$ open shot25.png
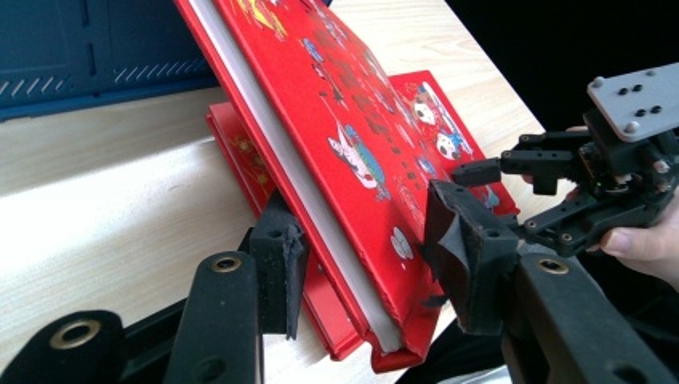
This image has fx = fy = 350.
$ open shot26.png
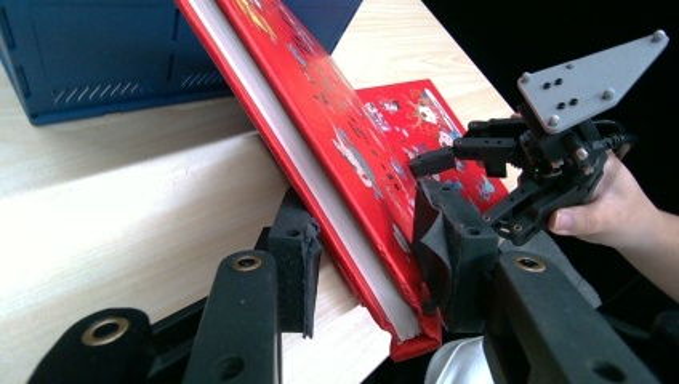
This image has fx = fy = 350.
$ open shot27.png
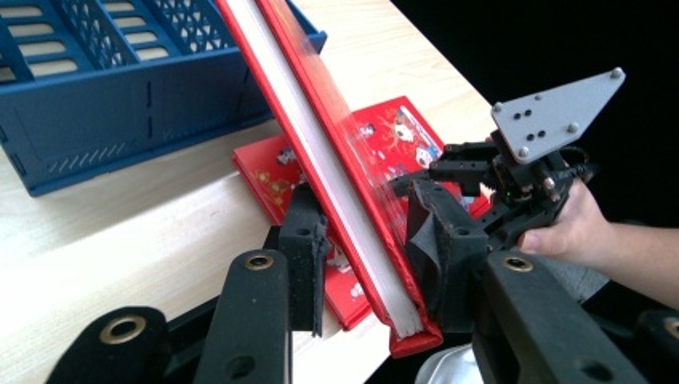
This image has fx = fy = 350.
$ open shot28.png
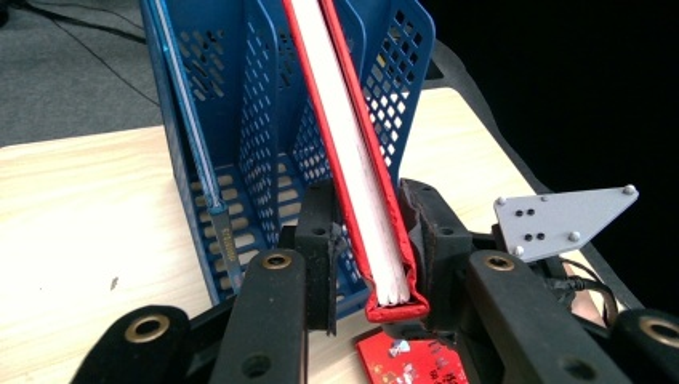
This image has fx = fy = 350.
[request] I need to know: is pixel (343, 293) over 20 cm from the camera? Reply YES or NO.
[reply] YES
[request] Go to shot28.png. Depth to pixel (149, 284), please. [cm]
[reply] 39.9
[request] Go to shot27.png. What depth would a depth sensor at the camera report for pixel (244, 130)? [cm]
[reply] 34.8
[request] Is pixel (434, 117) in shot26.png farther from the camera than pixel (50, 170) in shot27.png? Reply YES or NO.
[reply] YES
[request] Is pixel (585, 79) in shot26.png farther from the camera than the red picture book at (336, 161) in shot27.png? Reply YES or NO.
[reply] YES
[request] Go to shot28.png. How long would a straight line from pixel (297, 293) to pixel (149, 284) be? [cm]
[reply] 40.7
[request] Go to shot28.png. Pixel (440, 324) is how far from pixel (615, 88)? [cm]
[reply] 138.3
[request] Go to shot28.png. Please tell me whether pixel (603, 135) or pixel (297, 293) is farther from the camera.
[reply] pixel (603, 135)
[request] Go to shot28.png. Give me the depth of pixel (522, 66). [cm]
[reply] 138.6
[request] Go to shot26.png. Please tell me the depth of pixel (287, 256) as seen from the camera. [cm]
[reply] 7.9
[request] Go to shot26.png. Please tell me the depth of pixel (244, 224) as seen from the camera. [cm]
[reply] 25.1
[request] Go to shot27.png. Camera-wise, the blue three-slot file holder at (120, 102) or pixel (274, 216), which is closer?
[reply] blue three-slot file holder at (120, 102)
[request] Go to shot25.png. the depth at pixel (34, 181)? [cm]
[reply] 18.4
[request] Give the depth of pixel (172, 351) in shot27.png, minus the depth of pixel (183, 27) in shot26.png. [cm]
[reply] -16.2
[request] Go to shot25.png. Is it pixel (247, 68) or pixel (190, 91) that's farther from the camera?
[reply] pixel (190, 91)
